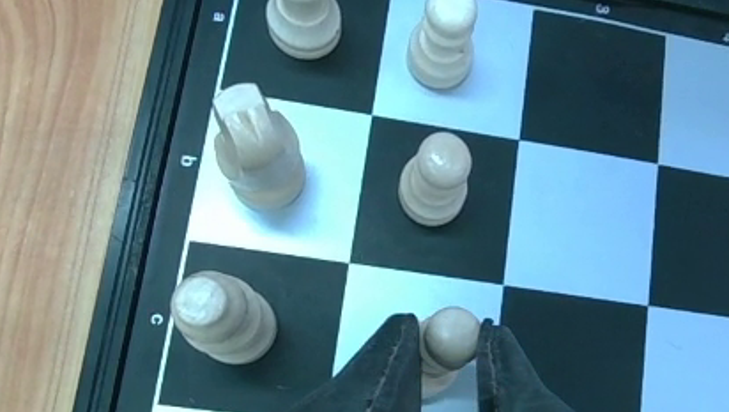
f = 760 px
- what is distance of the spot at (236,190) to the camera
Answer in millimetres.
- 168 millimeters.
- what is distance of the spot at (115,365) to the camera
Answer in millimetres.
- 166 millimeters.
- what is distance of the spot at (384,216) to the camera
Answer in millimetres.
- 175 millimeters.
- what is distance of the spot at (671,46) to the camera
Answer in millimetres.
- 188 millimeters.
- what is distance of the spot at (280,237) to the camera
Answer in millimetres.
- 174 millimeters.
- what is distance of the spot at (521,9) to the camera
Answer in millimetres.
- 189 millimeters.
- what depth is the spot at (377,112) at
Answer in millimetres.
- 181 millimeters.
